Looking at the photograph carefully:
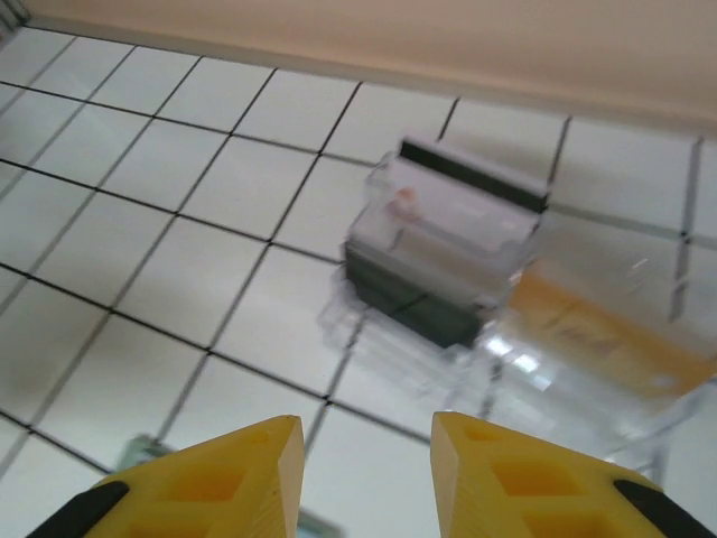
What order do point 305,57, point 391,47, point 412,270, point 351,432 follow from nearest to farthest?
point 412,270, point 351,432, point 391,47, point 305,57

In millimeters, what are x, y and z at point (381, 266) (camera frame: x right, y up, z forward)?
(13, 4, 255)

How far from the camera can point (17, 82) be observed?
0.534 metres

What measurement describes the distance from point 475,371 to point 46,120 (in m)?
0.527

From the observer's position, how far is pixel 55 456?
1.014 ft

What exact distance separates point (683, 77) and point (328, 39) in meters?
0.322

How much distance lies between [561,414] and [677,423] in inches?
2.57

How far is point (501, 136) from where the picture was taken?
0.384m

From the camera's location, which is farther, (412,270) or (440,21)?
(440,21)

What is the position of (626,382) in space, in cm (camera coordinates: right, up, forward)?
(13.6, -5.5, 22.2)

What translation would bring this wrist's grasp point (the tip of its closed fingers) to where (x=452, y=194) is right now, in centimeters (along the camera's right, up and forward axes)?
(5.0, 7.8, 15.3)

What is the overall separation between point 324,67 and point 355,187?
6.48 inches

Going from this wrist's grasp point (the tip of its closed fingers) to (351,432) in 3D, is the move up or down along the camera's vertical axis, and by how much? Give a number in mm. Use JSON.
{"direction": "down", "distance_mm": 69}

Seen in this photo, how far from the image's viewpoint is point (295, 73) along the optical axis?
46.5 cm

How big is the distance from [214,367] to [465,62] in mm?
349

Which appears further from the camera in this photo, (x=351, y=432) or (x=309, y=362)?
(x=309, y=362)

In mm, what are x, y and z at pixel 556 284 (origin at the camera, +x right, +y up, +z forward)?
(95, -5, 211)

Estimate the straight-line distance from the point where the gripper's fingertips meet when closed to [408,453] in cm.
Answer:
20.2

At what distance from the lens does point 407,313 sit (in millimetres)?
267

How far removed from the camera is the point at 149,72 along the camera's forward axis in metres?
0.505

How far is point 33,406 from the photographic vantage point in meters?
0.330

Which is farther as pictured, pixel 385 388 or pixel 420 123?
pixel 420 123

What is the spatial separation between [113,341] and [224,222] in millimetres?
130

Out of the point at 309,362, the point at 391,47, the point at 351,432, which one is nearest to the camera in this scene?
the point at 351,432

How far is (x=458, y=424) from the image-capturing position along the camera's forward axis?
0.082 metres

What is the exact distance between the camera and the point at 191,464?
0.070 meters

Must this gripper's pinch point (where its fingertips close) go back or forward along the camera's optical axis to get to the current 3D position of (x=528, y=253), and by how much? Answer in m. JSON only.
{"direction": "forward", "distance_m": 0.139}
